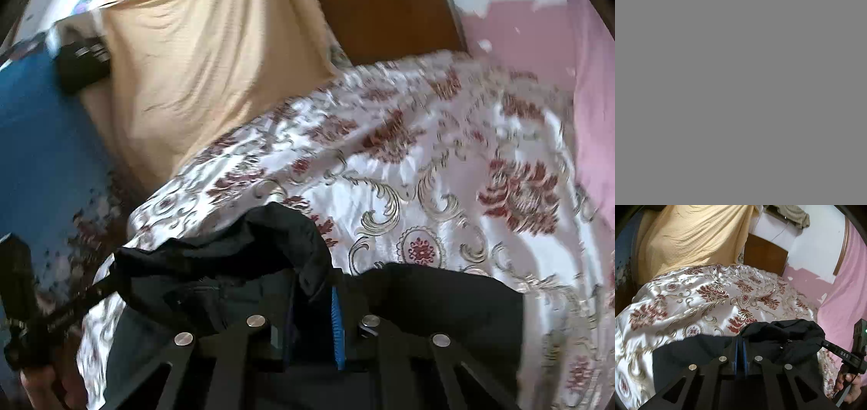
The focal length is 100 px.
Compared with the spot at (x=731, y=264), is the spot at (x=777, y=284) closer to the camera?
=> yes
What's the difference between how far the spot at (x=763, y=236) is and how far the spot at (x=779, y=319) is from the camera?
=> 577 millimetres
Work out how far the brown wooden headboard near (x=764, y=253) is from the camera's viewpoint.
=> 1180 millimetres
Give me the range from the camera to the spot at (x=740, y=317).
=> 392 millimetres
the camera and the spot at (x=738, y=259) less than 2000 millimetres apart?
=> yes
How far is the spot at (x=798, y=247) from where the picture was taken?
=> 1036 millimetres
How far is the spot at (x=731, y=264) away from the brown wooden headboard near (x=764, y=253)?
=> 540 millimetres
